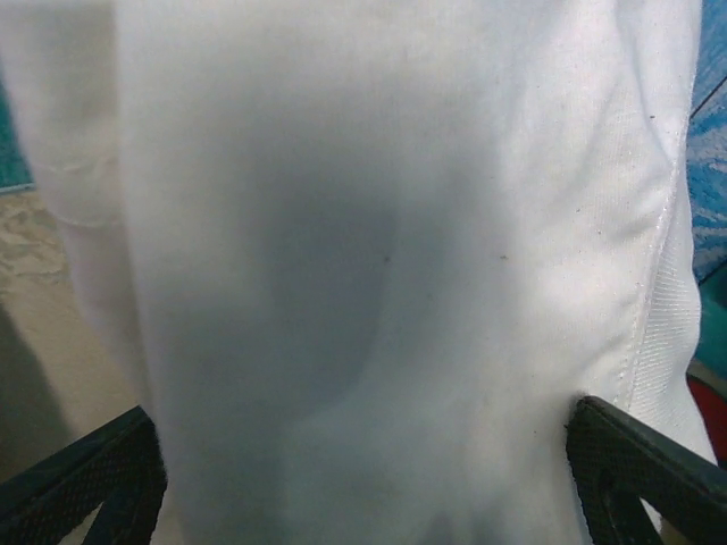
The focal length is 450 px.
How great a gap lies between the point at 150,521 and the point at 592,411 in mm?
88

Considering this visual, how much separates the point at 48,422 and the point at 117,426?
0.11 meters

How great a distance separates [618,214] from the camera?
0.328 ft

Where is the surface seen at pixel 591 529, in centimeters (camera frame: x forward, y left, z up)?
(8.5, -4.4, -5.0)

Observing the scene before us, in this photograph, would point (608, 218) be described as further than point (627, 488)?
Yes

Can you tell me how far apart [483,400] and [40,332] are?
18.6 centimetres

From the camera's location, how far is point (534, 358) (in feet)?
0.31

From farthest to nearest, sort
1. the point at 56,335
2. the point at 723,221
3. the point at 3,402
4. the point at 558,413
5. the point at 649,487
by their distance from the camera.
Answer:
the point at 723,221, the point at 56,335, the point at 3,402, the point at 558,413, the point at 649,487

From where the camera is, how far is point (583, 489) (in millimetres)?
88

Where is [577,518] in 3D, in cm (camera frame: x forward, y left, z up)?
(9.8, -4.8, -5.5)

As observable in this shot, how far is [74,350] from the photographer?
186mm

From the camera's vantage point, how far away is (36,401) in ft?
0.55

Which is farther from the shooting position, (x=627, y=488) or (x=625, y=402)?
(x=625, y=402)

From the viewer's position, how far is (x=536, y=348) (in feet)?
0.31

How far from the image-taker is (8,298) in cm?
19.2

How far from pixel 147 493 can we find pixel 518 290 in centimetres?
8.5

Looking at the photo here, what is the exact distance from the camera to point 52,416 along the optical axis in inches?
6.49
